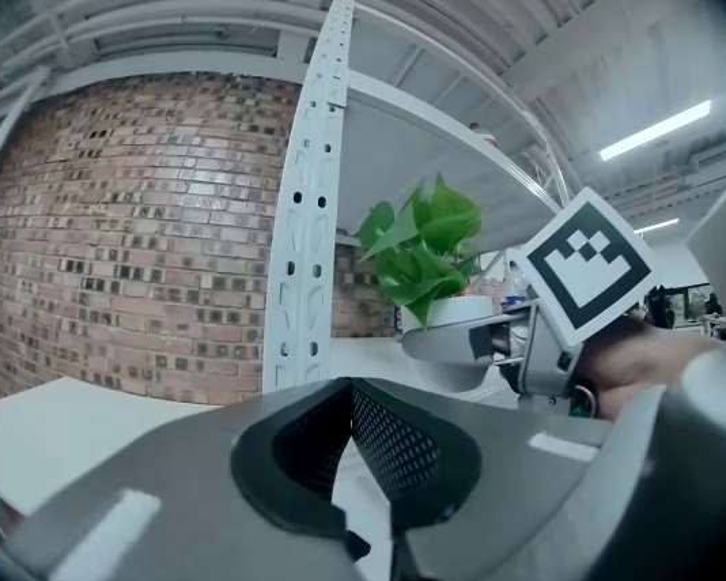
Q1. What's the depth to the spot at (222, 372)? A rough figure will do. Answer in a sentence.
A1. The picture puts the spot at (222, 372) at a depth of 0.61 m.

Q2. Say the depth of the spot at (362, 414). A rough figure will do. Answer in a sentence.
A2. From where the picture was taken, the spot at (362, 414) is about 0.10 m away.

Q3. Compare the spot at (483, 349) with the spot at (314, 240): which one is closer to the camera? Answer in a sentence.
A3. Of the spot at (314, 240) and the spot at (483, 349), the one nearer the lens is the spot at (483, 349).

Q4. Quick one: depth of the spot at (325, 102)? A rough figure will do. Answer in a sentence.
A4. From the lens, the spot at (325, 102) is about 0.17 m away.

Q5. Now find how far the spot at (178, 208) is from the spot at (222, 372). A rough figure will do. Answer in a sentence.
A5. The vector from the spot at (222, 372) to the spot at (178, 208) has a length of 0.63 m.

